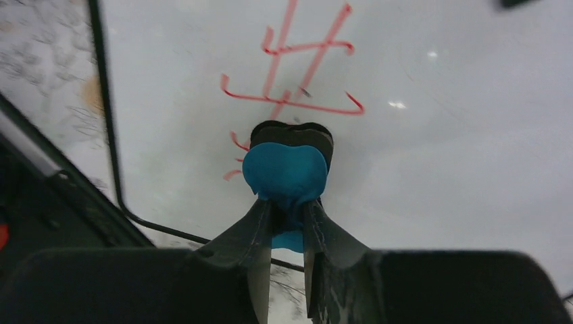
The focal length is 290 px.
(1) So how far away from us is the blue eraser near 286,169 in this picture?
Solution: ~0.123 meters
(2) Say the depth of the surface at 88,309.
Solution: ~0.030 meters
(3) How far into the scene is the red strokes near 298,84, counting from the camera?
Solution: ~0.120 meters
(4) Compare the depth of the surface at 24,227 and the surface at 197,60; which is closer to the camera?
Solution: The surface at 197,60
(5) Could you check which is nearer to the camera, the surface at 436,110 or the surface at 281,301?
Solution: The surface at 436,110
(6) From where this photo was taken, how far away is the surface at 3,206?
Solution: ~0.195 meters
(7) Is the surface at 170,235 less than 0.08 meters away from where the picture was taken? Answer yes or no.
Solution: No
